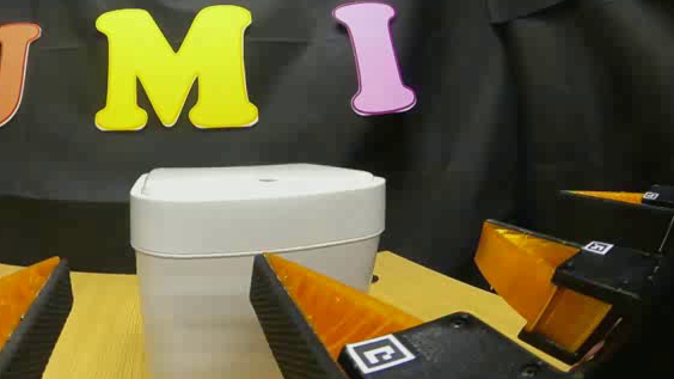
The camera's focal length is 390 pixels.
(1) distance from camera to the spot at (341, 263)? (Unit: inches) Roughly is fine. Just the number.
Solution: 10
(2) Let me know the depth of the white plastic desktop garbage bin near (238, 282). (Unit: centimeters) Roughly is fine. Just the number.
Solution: 23
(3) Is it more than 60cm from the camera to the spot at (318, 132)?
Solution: Yes
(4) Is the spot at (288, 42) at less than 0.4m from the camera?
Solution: No
